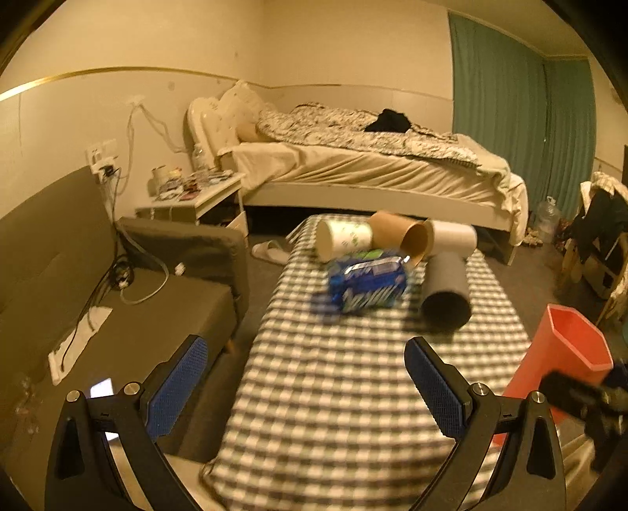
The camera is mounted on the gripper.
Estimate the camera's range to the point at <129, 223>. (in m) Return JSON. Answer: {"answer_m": 0.739}
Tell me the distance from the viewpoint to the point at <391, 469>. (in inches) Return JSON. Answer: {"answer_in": 5.8}
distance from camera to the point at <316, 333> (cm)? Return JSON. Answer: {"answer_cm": 28.8}
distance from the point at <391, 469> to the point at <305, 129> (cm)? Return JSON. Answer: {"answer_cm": 166.2}
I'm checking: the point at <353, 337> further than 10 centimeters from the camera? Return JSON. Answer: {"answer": true}
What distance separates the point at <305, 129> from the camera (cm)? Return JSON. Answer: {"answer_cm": 139.6}
